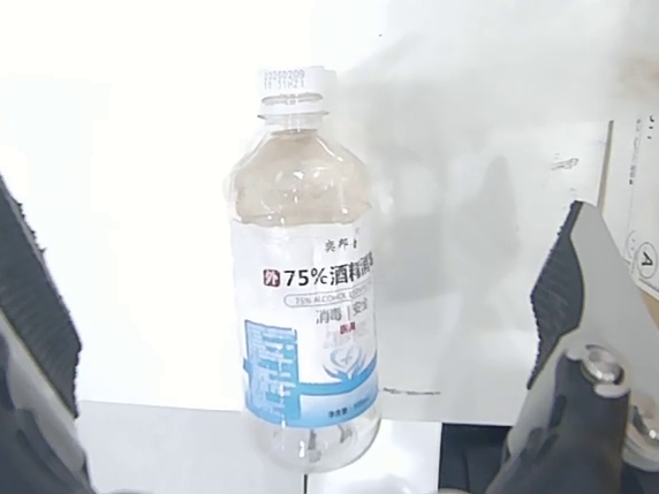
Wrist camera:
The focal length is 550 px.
Please tell me the depth of the bottle near x=298, y=194 as seen from the camera. I need it in inches.
=> 8.4 in
For my lab report, what is the width of the bottle near x=298, y=194 in inches?
=> 2.3 in
Does the white label near x=304, y=282 measure wider than 4 in across? (Y/N)
=> N
Quick question, how long is the bottle near x=298, y=194 in inches?
=> 6.8 in
What size is the white label near x=304, y=282 along its longest edge in inches?
=> 3.3 in
